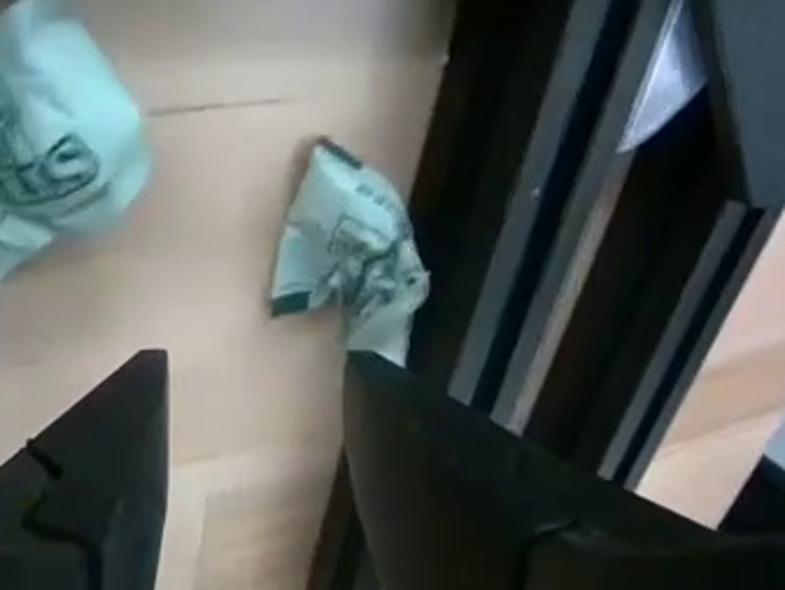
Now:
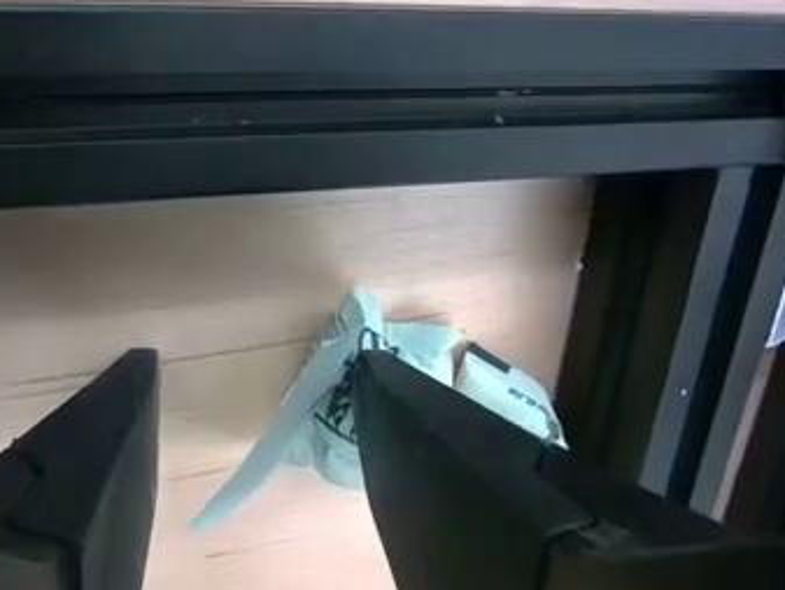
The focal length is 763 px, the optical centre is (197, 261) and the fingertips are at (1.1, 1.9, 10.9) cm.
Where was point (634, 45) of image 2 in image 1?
out of view
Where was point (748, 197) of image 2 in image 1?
out of view
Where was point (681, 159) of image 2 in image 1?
out of view
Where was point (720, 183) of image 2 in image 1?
out of view
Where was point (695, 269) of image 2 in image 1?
[558, 54]
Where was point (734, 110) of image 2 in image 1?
out of view
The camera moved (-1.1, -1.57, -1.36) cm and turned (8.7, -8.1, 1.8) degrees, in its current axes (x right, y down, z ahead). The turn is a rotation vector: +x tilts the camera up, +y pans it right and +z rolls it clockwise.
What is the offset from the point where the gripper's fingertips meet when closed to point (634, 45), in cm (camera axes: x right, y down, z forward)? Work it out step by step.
Same point in image 1: out of view, so can't triangulate
Depth ≈ 9.1 cm
Right of the camera = (x − centre x) × depth ÷ focal length = (634 − 197) × 9.1 ÷ 763 = 5.2 cm
Down from the camera = (y − centre y) × depth ÷ focal length = (45 − 261) × 9.1 ÷ 763 = -2.6 cm
Offset = (right, down, depth) − fingertips = (5.2, -2.6, 9.1) − (1.1, 1.9, 10.9) = (4.1, -4.5, -1.8) cm
Would closing now pinch that exact spot? no
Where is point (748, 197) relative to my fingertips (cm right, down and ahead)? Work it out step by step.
Same point in image 1: out of view, so can't triangulate
Depth ≈ 10.8 cm
Right of the camera = (x − centre x) × depth ÷ focal length = (748 − 197) × 10.8 ÷ 763 = 7.8 cm
Down from the camera = (y − centre y) × depth ÷ focal length = (197 − 261) × 10.8 ÷ 763 = -0.9 cm
Offset = (right, down, depth) − fingertips = (7.8, -0.9, 10.8) − (1.1, 1.9, 10.9) = (6.7, -2.8, -0.1) cm
Would closing now pinch that exact spot? no
